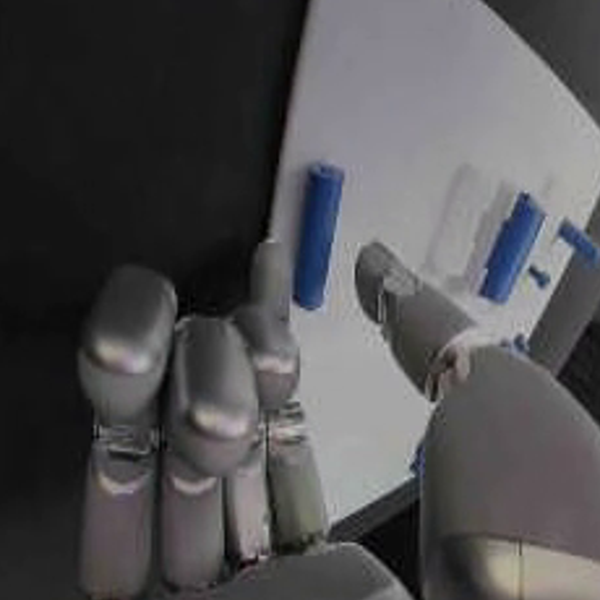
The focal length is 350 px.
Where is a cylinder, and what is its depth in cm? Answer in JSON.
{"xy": [510, 243], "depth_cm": 20.2}
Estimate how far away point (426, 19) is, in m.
0.120
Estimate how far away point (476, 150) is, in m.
0.177
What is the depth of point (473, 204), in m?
0.201
